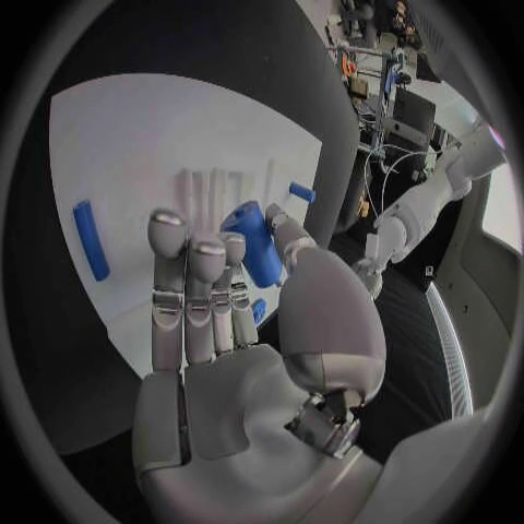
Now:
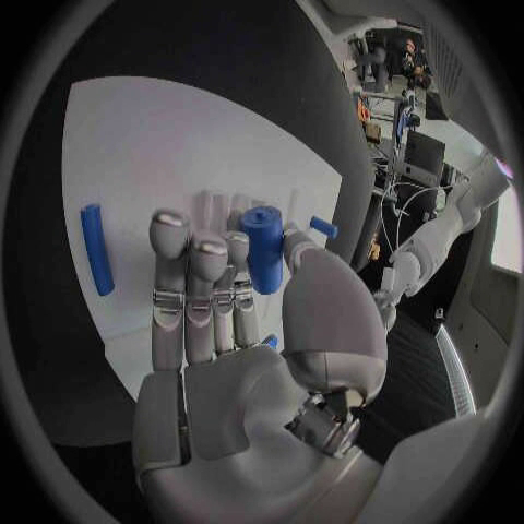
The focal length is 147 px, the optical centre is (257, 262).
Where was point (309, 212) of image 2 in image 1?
[288, 179]
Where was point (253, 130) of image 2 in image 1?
[228, 108]
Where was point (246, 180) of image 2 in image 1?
[223, 156]
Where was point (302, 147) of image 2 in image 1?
[279, 118]
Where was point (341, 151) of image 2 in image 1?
[321, 117]
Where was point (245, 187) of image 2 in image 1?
[222, 162]
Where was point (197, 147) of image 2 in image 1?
[174, 133]
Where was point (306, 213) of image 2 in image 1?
[285, 181]
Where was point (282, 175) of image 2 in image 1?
[258, 146]
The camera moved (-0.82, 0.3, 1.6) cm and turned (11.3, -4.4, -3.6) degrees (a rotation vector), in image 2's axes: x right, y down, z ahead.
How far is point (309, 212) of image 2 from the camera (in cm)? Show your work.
In image 1: (288, 179)
Lens distortion: too large to triangulate
Depth by eye ≈ 21.5 cm
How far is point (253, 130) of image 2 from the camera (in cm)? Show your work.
In image 1: (228, 108)
Lens distortion: too large to triangulate
Depth by eye ≈ 11.6 cm
